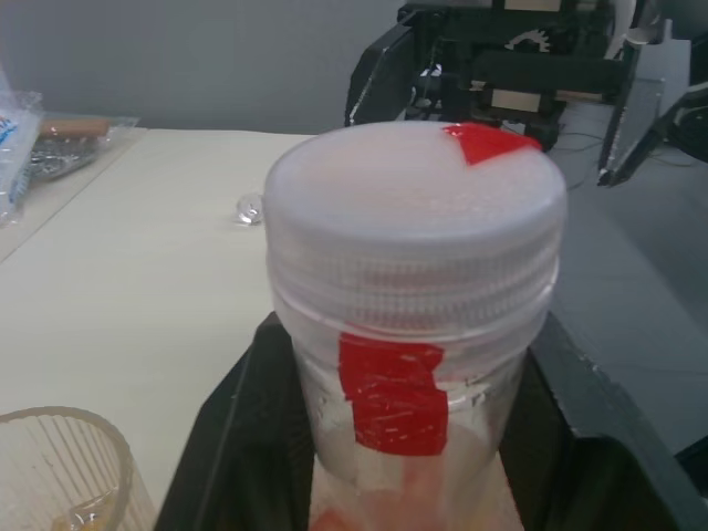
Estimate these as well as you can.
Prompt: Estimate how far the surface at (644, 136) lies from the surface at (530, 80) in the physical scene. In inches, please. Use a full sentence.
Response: A straight line from the surface at (530, 80) to the surface at (644, 136) would be 3.0 inches long.

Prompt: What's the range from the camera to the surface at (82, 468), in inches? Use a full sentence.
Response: From the lens, the surface at (82, 468) is about 5.7 inches away.

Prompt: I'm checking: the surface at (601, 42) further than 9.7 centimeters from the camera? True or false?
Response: true

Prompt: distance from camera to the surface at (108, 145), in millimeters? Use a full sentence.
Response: The distance from the camera to the surface at (108, 145) is 562 millimeters.

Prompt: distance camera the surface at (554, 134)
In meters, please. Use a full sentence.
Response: Measured from the camera, the surface at (554, 134) is 0.173 meters away.

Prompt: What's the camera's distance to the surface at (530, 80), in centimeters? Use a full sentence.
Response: In this image, the depth of the surface at (530, 80) is roughly 16.5 centimeters.

